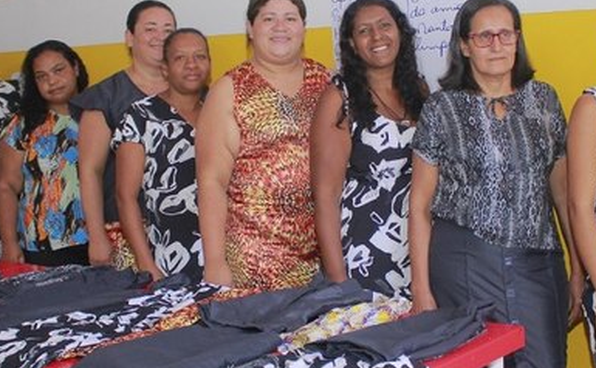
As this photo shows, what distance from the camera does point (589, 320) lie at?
2688 millimetres

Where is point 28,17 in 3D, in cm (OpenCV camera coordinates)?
(-131, -81, 488)

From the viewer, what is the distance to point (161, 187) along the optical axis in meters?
3.43

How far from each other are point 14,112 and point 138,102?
1.00m

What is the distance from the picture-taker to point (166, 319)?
252cm

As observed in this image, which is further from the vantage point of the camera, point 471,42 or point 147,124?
point 147,124

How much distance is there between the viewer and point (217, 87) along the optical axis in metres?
3.14

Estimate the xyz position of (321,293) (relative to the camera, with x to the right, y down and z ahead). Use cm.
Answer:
(6, 28, 251)

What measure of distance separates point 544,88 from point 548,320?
655 millimetres

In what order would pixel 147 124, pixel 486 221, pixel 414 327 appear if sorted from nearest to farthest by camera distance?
pixel 414 327 < pixel 486 221 < pixel 147 124

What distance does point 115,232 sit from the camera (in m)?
3.64

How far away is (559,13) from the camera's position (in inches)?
121

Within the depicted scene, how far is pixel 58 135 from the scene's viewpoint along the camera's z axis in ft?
12.5

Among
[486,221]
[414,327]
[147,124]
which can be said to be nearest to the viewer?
[414,327]

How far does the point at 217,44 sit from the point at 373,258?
1417mm

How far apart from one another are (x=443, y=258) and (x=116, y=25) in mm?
2266

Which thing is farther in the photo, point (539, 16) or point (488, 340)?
point (539, 16)

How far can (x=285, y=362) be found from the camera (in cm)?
213

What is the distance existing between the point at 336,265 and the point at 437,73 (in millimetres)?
815

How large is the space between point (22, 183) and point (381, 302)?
1.94 metres

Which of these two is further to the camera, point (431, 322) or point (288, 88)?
point (288, 88)

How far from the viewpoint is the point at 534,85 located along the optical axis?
280cm

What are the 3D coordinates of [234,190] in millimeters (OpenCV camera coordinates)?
(-200, 22, 3137)
